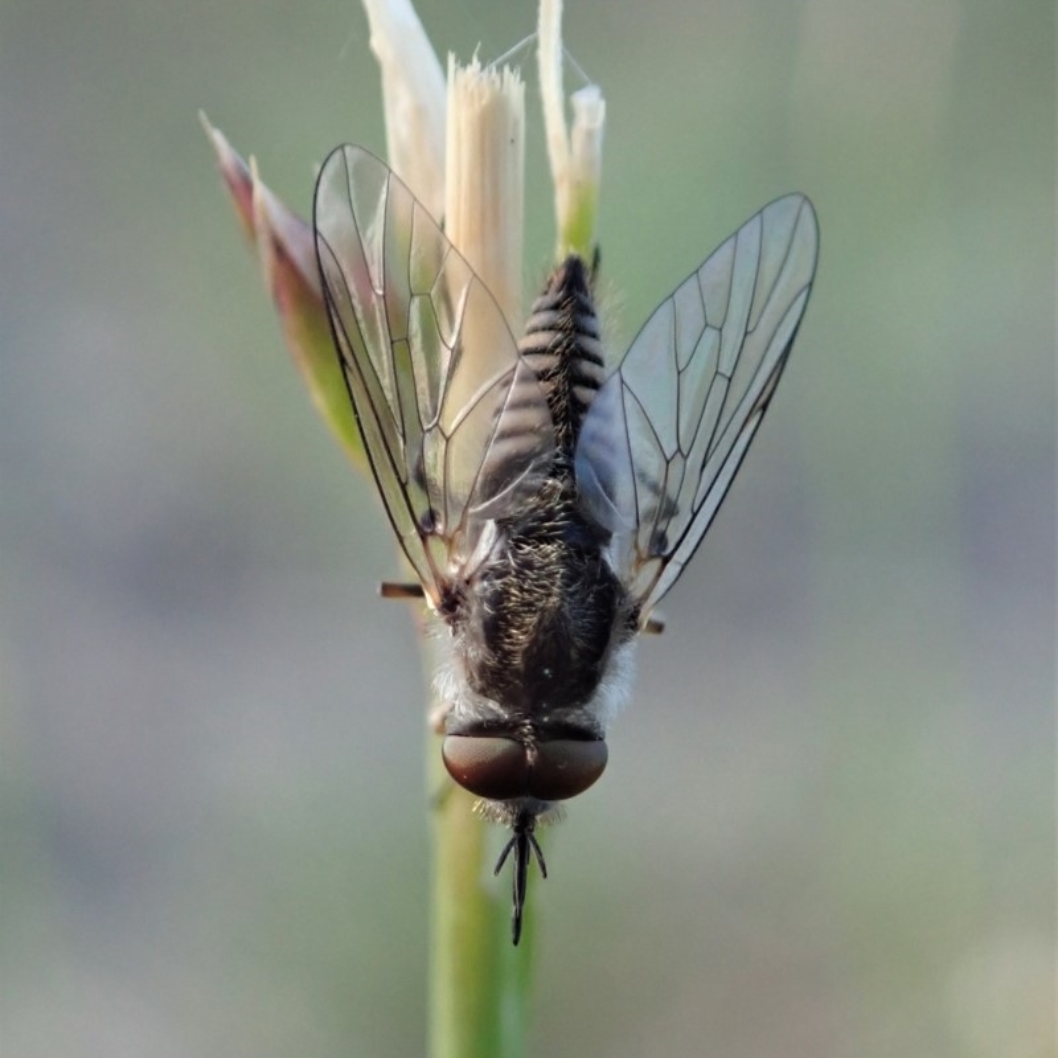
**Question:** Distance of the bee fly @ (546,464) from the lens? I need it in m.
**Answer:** about 0.03 m

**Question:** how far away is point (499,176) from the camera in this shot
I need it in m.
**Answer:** about 0.02 m

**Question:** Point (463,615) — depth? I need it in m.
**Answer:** about 0.03 m

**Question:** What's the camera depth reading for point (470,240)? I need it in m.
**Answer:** about 0.02 m

